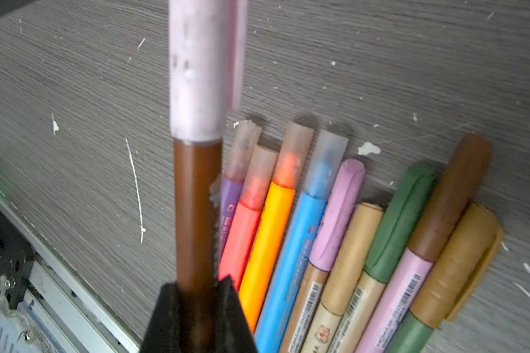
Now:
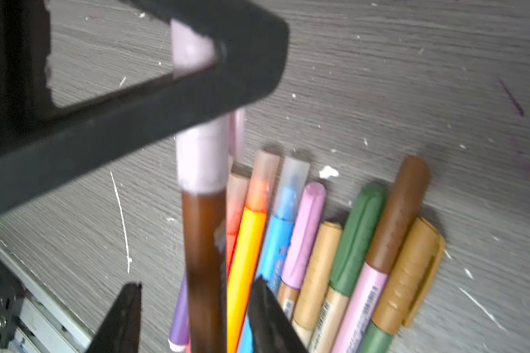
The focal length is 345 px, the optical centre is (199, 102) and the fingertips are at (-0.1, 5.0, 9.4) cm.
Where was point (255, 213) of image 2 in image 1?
[282, 189]
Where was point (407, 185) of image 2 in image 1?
[463, 167]
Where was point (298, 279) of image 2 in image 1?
[328, 261]
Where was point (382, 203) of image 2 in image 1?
[432, 185]
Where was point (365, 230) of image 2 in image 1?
[409, 213]
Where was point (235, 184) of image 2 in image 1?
[262, 156]
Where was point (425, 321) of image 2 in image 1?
[471, 316]
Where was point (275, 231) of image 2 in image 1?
[304, 210]
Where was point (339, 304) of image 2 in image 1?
[373, 291]
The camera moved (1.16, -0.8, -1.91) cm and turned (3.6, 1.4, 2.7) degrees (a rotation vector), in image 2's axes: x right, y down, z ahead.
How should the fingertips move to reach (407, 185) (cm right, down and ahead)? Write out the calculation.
Same point in image 1: (463, 167)
Lens distortion: small
Corrected for the turn = (463, 167) rotated by (-3.6, -1.4, -2.7) degrees = (456, 176)
Shift in x = 456 - 407 = 49 px
Pixels from centre = 456 - 199 = 257 px
Depth = (focal length × move right - pixels from centre × move ahead) / shift = (345 × 1.16 - 257 × (-1.91)) / 49 = (400.2 - (-490.87)) / 49 = 891.07 / 49 = 18.2 cm
Right of the camera ≈ 11.0 cm
Down from the camera ≈ 4.1 cm
From the fingertips = (right, down, depth) - fingertips = (11.0, 4.1, 18.2) - (-0.1, 5.0, 9.4) = (11.1, -0.9, 8.8) cm
If I closed now, would that point be between the fingertips? no
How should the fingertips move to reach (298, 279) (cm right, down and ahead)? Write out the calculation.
Same point in image 1: (328, 261)
Lens distortion: small
Corrected for the turn = (328, 261) rotated by (-3.6, -1.4, -2.7) degrees = (330, 280)
Shift in x = 330 - 298 = 32 px
Pixels from centre = 330 - 199 = 131 px
Depth = (focal length × move right - pixels from centre × move ahead) / shift = (345 × 1.16 - 131 × (-1.91)) / 32 = (400.2 - (-250.21)) / 32 = 650.41 / 32 = 20.3 cm
Right of the camera ≈ 5.9 cm
Down from the camera ≈ 9.8 cm
From the fingertips = (right, down, depth) - fingertips = (5.9, 9.8, 20.3) - (-0.1, 5.0, 9.4) = (6.0, 4.8, 10.9) cm
If I closed now, would that point be between the fingertips? no
